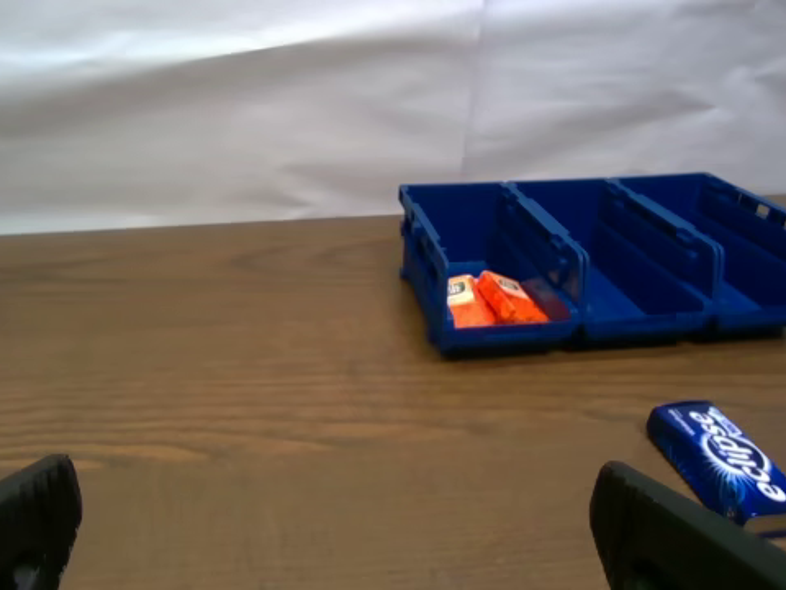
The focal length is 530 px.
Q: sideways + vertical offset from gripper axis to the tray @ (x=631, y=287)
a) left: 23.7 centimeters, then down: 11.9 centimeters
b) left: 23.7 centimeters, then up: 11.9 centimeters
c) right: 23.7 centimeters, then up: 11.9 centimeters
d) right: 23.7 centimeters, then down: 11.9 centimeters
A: d
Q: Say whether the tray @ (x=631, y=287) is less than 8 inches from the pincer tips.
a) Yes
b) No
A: b
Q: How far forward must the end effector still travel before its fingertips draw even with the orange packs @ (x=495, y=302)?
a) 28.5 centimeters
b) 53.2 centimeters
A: a
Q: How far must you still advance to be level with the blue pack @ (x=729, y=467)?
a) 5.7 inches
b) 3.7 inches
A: a
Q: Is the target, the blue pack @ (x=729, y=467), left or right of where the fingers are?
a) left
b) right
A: b
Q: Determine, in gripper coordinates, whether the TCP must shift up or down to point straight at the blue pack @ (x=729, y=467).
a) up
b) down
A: b
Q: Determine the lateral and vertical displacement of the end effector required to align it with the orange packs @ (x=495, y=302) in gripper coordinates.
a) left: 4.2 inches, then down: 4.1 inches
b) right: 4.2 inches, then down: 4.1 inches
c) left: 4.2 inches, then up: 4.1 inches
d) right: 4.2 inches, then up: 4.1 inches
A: b
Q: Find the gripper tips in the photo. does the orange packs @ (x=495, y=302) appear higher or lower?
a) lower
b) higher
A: b
